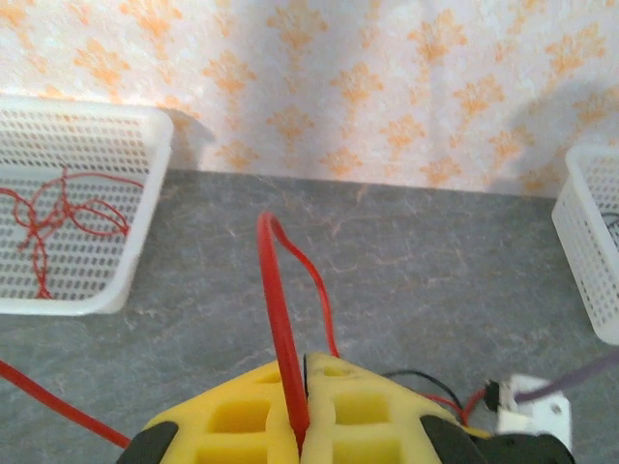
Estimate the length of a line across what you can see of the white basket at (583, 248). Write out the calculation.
Real size ~ 20.2 cm
Edge pixels: (585, 146), (585, 306)
Size in the image = 306 - 146 = 160 px
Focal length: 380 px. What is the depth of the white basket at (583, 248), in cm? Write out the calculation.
Depth = focal length * real size / size in the image = 380 * 20.2 / 160 = 48.0 cm
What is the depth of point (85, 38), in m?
0.393
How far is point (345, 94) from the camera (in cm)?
43.9
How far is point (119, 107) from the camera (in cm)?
46.0
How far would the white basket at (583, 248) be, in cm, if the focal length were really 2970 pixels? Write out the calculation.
Depth = focal length * real size / size in the image = 2970 * 20.2 / 160 = 375.0 cm
